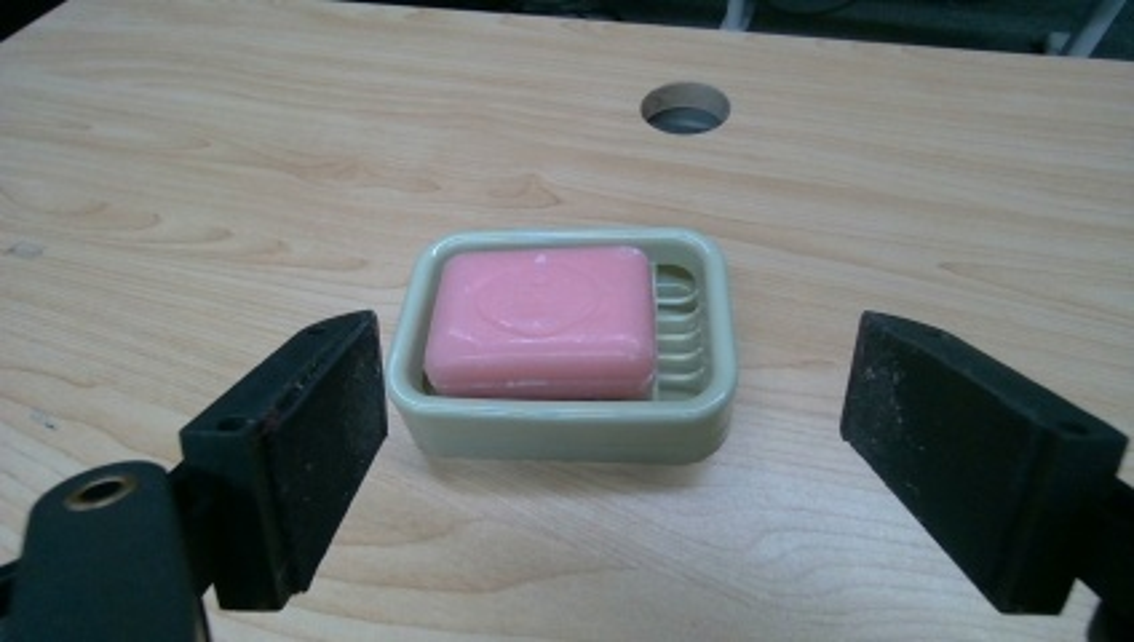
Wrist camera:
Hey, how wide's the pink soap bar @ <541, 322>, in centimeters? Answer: Around 7.6 cm across.
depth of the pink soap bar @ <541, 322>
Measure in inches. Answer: It's roughly 7.7 in from the lens.
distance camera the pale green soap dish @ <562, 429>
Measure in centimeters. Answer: Approximately 19.4 cm.
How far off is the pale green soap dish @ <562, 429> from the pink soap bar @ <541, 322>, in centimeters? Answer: Around 3.6 cm.
